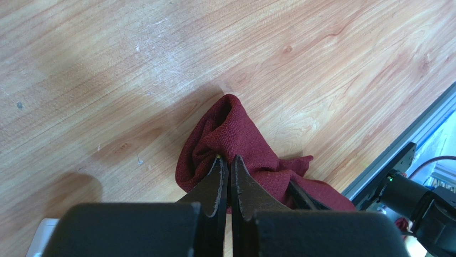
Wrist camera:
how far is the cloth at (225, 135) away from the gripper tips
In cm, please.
1.7 centimetres
